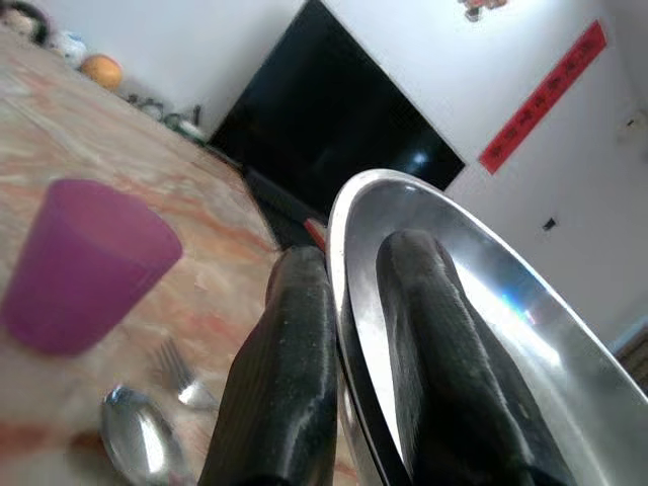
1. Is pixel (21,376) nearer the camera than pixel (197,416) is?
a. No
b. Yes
b
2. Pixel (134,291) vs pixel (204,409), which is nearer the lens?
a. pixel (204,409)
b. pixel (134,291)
b
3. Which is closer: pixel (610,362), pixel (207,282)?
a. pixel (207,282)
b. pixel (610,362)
b
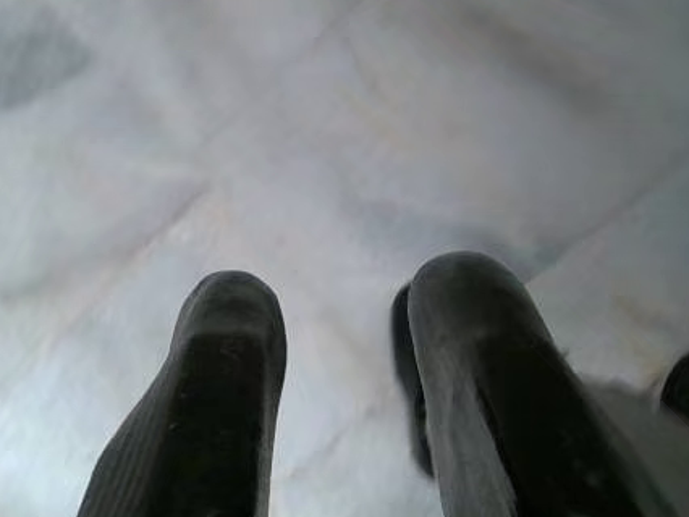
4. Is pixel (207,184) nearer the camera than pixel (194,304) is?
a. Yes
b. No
b
